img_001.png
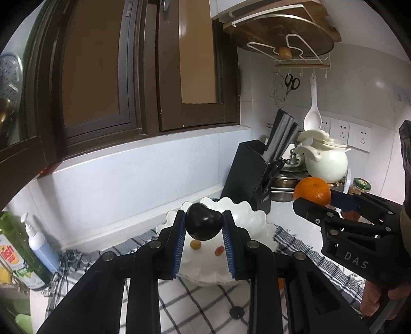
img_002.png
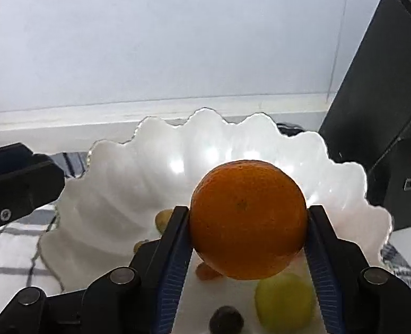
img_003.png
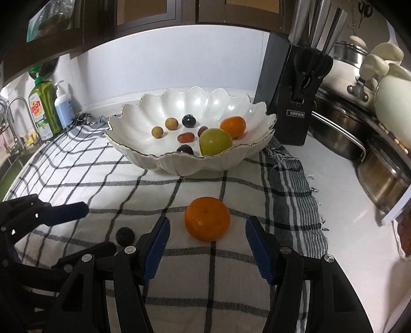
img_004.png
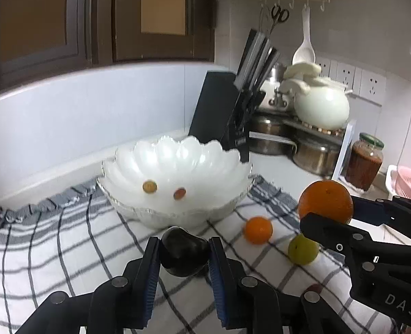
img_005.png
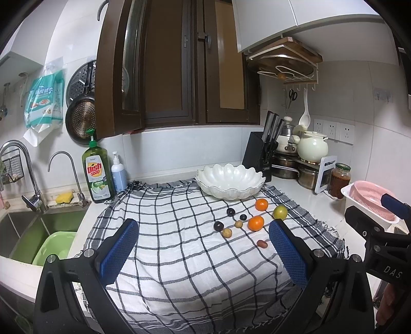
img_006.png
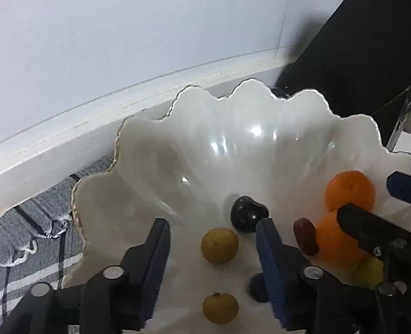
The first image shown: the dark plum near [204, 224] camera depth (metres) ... 0.11
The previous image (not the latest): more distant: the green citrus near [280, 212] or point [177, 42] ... point [177, 42]
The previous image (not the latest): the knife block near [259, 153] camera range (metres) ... 0.66
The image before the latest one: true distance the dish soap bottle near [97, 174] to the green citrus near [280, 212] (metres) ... 0.65
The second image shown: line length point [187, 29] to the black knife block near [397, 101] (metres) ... 0.23
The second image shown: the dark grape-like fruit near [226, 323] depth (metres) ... 0.22
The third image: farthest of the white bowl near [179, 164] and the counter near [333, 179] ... counter
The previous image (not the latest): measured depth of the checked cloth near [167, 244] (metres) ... 0.37
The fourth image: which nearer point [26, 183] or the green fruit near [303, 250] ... green fruit near [303, 250]
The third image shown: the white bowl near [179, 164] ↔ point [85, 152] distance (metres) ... 0.27
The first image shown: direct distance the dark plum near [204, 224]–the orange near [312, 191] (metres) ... 0.12
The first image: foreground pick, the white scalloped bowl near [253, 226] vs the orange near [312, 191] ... orange
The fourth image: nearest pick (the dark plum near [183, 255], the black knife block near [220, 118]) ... dark plum
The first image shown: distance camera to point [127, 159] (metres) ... 0.36
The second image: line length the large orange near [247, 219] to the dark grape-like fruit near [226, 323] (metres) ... 0.15
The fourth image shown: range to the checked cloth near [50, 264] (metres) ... 0.23
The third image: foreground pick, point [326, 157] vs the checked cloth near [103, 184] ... checked cloth near [103, 184]
